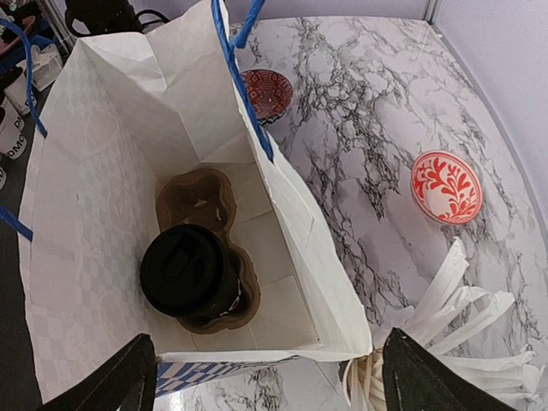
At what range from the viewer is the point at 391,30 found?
600 millimetres

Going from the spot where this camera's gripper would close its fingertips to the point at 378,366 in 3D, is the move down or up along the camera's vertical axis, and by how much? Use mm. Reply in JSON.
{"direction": "down", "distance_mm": 108}

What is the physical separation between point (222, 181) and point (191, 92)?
0.488 feet

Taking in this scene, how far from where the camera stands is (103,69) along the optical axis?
0.718 feet

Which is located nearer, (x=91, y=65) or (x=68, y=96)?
(x=68, y=96)

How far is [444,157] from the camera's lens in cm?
37.7

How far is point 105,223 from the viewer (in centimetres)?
22.0

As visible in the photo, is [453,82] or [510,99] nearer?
[510,99]

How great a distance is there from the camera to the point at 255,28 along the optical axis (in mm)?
623

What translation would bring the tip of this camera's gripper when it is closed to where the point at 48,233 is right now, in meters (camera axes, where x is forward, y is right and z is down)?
(0.048, -0.131, -0.034)

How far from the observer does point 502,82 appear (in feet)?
1.47

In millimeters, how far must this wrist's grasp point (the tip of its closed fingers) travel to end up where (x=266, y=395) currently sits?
285

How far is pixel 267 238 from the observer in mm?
400

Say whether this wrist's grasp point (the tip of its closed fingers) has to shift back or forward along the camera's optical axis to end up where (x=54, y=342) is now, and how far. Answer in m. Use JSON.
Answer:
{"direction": "forward", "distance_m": 0.025}

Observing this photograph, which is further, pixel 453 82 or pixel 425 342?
pixel 453 82

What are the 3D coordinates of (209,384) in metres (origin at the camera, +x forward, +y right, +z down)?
(0.320, -0.073, 0.227)

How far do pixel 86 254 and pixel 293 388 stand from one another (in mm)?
283

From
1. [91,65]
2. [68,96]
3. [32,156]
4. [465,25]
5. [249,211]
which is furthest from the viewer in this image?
[465,25]

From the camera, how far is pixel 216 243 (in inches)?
10.15

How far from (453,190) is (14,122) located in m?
0.94

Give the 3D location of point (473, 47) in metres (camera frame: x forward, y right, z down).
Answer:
(0.510, 0.488, -0.368)

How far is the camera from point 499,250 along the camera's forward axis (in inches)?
14.14

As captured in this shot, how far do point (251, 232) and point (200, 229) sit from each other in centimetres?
14.6

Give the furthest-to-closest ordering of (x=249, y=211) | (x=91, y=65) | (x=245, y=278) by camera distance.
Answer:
(x=249, y=211) → (x=245, y=278) → (x=91, y=65)

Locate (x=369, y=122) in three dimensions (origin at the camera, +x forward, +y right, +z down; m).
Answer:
(0.475, 0.176, -0.140)

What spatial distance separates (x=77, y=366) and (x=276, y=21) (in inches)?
29.47

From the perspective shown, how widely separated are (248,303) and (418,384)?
0.891 feet
